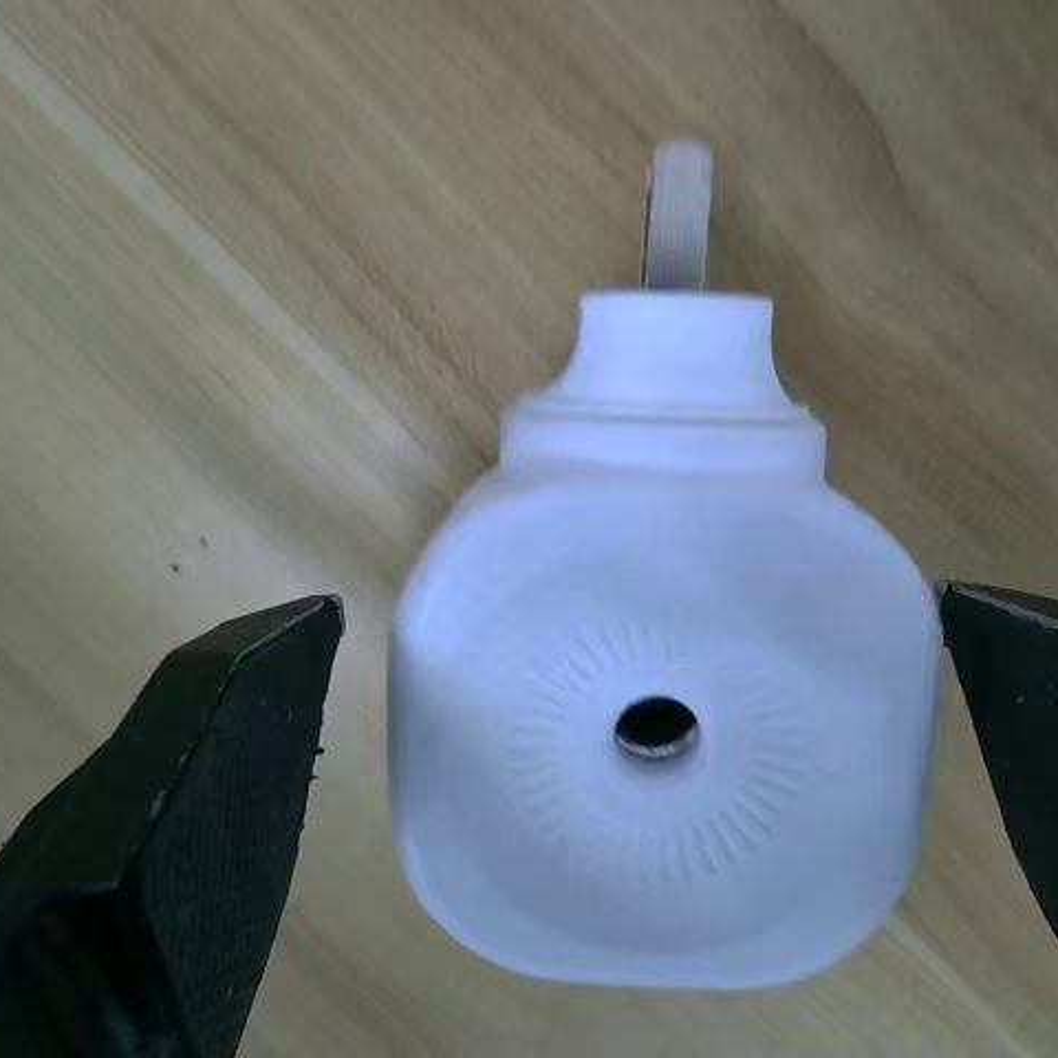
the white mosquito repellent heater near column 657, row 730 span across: 5.0 centimetres
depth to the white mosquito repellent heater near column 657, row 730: 8.8 centimetres
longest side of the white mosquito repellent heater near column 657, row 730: 9.6 centimetres
